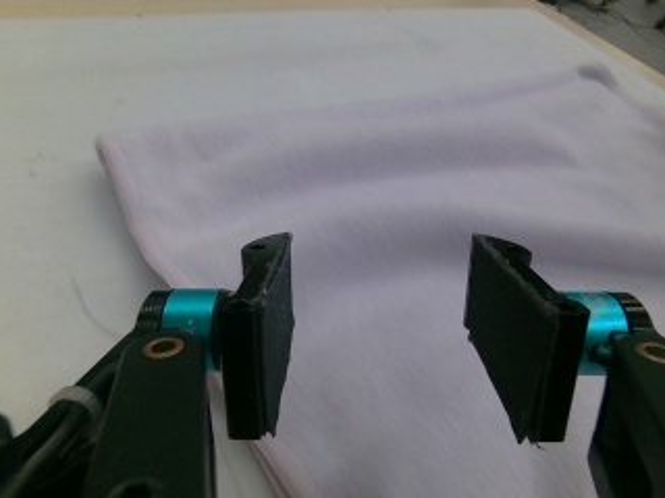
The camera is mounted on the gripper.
(1) Can you estimate how far the point at x=481, y=372 is from the point at x=389, y=113? Give it in cm. Reply in plain English.
Solution: The point at x=389, y=113 and the point at x=481, y=372 sit about 15.0 cm from each other.
(2) What's the front-to-back distance from the point at x=576, y=426 to the point at x=142, y=96, relative to the camera? Give it in cm. Reply in plain English.
Solution: Subtracting the depth of the point at x=576, y=426 from that of the point at x=142, y=96 gives 7.7 cm.
(3) How long would a straight line from the point at x=142, y=96 to the point at x=385, y=196 be? Give it in cm. Reply in plain English.
Solution: The real-world distance between the point at x=142, y=96 and the point at x=385, y=196 is approximately 13.5 cm.
(4) The point at x=570, y=100 to the point at x=576, y=426, how far? Give it in cm. Reply in plain English.
Solution: In the real scene, the point at x=570, y=100 and the point at x=576, y=426 are separated by 25.4 cm, point to point.
(5) Between the point at x=389, y=113 and the point at x=481, y=372, what's closest to the camera? Reply in plain English.
Solution: For the point at x=389, y=113 versus the point at x=481, y=372, closer to the camera is the point at x=481, y=372.
(6) I'd like the distance from the camera to the point at x=385, y=196. Give it in cm. Reply in plain English.
Solution: The point at x=385, y=196 sits 20.6 cm from the camera.
